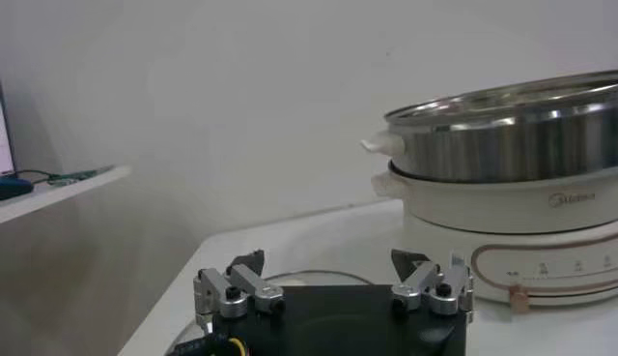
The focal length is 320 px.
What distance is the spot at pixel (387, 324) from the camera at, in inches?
5.6 inches

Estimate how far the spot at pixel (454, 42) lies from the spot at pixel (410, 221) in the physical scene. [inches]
18.3 inches

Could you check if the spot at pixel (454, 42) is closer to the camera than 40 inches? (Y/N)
Y

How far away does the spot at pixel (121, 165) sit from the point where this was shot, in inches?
25.9 inches

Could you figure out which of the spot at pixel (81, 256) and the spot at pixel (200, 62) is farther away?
the spot at pixel (81, 256)

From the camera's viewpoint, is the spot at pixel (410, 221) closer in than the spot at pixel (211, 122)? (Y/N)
Y

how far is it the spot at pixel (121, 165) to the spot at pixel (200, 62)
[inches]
10.8 inches

